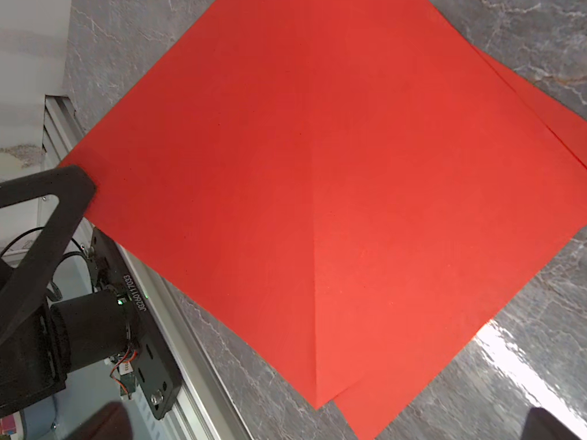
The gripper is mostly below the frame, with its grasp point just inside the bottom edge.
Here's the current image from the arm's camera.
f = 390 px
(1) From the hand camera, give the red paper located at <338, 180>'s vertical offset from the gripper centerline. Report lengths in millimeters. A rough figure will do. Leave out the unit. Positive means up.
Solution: +9
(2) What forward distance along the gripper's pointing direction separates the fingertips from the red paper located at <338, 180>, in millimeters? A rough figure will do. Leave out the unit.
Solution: 127
